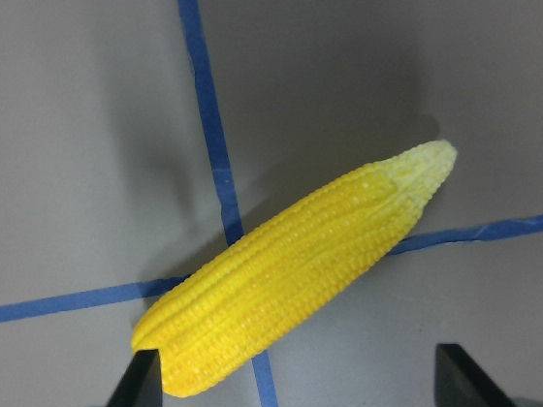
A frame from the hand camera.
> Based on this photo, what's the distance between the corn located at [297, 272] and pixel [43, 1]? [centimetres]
It's about 18.0 cm.
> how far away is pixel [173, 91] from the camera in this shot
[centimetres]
Its depth is about 23.3 cm.
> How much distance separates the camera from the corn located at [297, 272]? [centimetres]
I'd say 20.9 cm.
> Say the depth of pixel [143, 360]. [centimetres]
13.5 cm from the camera.
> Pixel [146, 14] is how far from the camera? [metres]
It's about 0.221 m away.
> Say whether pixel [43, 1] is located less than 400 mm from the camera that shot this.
yes
